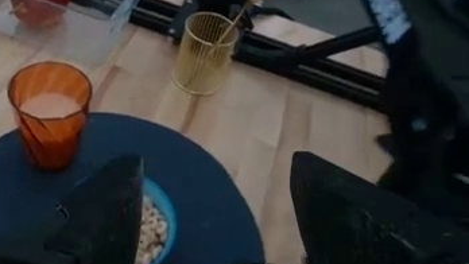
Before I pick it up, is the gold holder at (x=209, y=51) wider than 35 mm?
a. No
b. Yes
b
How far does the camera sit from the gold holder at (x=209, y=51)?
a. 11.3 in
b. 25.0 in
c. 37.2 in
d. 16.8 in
b
